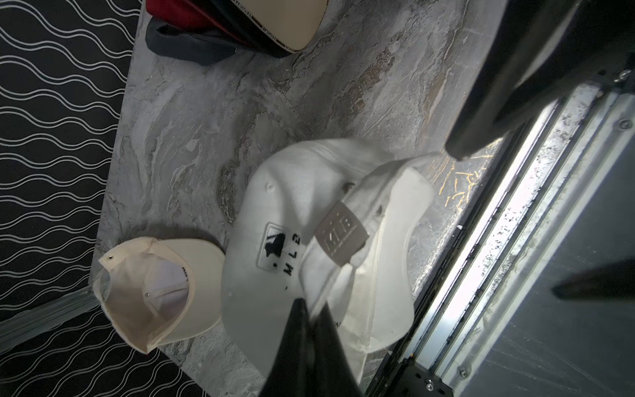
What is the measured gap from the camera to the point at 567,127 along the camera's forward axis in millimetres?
266

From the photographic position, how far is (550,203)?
0.908ft

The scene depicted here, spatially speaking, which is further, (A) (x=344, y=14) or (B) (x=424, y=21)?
(A) (x=344, y=14)

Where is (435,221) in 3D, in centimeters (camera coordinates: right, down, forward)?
(17.8, 4.6, 32.1)

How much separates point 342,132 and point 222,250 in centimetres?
32.0

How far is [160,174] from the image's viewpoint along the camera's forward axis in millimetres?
480

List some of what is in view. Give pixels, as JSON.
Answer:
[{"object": "white cap", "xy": [274, 193]}]

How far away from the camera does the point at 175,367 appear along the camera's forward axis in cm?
56.2

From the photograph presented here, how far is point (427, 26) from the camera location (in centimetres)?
30.2

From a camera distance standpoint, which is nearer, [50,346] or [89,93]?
[89,93]

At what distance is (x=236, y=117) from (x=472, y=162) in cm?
38.2

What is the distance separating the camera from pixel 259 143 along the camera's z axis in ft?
1.304

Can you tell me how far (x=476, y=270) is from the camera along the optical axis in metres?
0.310

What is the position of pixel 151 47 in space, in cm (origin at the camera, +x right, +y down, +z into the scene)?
(-25.7, -20.9, 35.3)

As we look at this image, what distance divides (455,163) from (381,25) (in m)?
0.212

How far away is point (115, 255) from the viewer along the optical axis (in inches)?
17.64

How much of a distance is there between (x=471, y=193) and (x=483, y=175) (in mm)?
26

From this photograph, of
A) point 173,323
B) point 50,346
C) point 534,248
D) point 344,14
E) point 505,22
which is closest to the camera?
point 505,22
